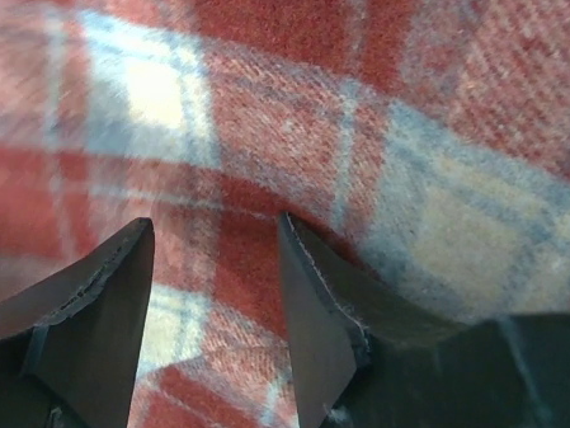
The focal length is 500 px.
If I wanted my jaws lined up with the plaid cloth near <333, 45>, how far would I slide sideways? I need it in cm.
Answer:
2.7 cm to the right
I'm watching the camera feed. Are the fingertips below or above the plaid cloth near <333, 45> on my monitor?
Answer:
below
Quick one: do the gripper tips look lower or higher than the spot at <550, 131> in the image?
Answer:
lower
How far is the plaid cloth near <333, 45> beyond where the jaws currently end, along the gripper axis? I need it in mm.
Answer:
7 mm
